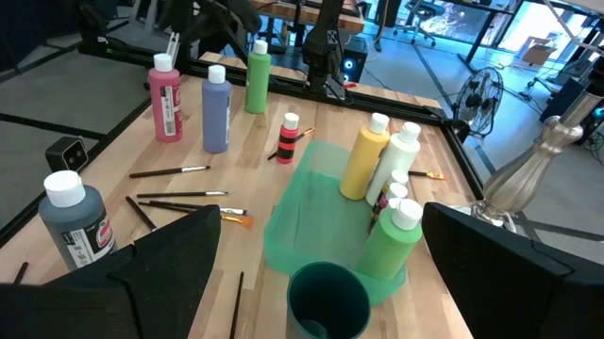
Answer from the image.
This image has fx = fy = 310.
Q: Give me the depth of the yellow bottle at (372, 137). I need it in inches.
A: 18.6 in
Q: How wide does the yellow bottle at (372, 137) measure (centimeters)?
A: 4.2 cm
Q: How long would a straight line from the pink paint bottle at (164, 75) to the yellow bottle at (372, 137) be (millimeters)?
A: 359 mm
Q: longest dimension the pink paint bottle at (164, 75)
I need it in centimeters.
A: 16.1 cm
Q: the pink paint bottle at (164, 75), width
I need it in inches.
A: 1.9 in
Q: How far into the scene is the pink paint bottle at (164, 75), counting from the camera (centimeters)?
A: 51.3 cm
